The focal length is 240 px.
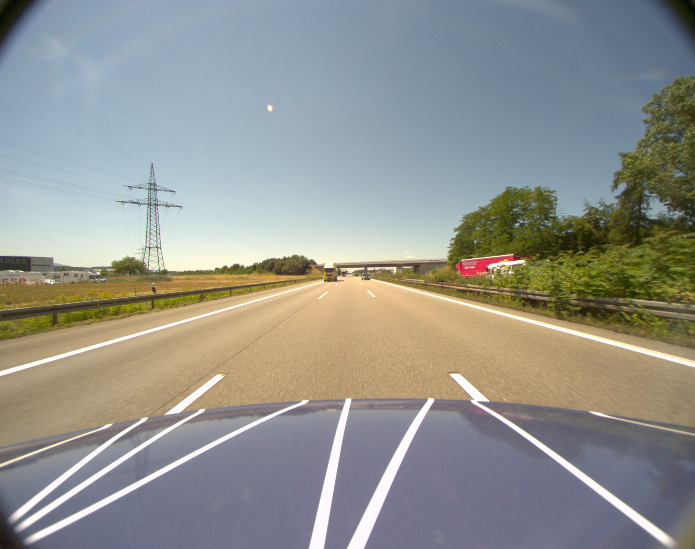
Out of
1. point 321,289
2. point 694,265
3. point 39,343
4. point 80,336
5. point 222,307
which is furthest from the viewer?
point 321,289

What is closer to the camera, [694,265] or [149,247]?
[694,265]

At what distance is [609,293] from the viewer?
6.02 m

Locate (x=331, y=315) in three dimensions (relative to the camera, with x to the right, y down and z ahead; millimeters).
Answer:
(-676, 1520, 9650)

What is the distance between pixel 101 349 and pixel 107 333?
89.6 inches

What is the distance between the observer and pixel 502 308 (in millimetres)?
9821

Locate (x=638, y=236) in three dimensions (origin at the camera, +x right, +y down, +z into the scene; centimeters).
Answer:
(4226, -594, 3562)

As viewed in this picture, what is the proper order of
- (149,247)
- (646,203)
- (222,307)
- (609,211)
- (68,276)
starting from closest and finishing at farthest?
(222,307)
(646,203)
(609,211)
(68,276)
(149,247)

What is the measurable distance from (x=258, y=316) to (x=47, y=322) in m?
7.74

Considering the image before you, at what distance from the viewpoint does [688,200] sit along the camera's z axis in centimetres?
3111

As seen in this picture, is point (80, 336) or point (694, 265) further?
point (80, 336)

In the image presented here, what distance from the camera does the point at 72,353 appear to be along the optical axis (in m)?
5.69

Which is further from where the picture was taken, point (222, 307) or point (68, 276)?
point (68, 276)

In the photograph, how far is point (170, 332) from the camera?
25.0ft

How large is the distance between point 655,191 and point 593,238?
10.1m

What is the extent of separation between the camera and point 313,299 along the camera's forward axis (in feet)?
51.7

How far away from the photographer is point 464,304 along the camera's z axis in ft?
38.6

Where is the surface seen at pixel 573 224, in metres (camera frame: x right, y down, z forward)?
(40.80, -9.51, 44.23)

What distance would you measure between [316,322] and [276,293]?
48.7 feet

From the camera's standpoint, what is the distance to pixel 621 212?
36553 mm

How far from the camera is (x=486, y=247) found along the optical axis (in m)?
56.8

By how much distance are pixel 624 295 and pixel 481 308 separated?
4.75 meters

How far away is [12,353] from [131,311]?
8826mm
